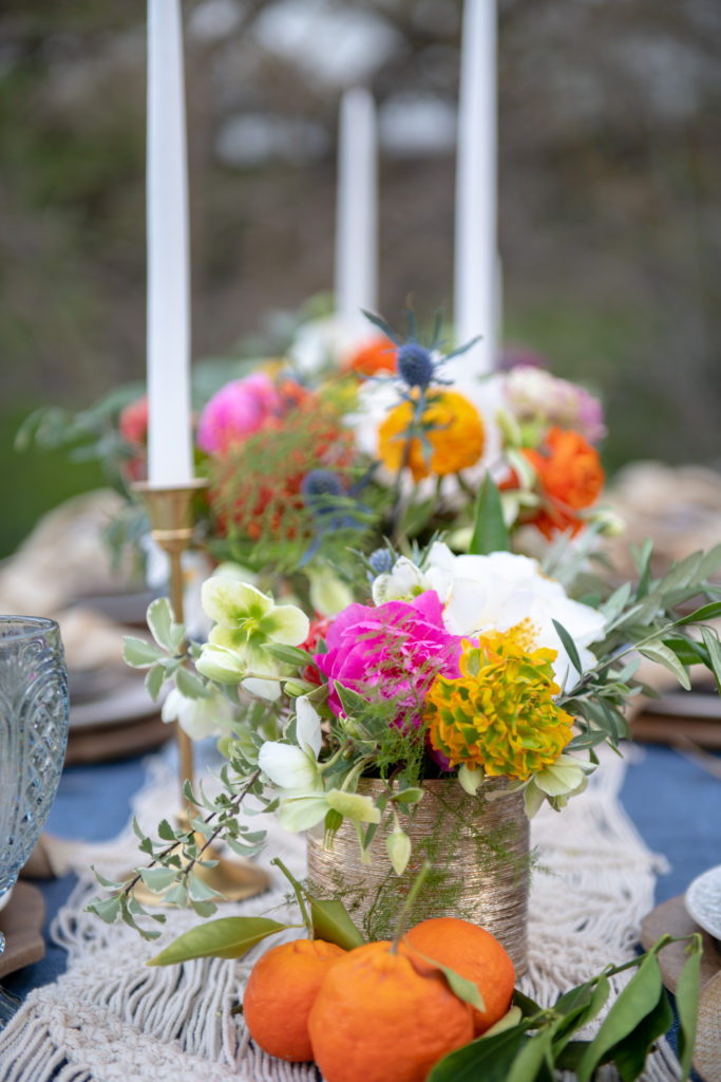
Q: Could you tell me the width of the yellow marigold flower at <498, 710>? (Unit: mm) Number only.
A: 56
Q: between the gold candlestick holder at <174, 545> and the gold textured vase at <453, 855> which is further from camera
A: gold candlestick holder
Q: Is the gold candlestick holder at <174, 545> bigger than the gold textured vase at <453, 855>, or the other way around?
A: gold candlestick holder
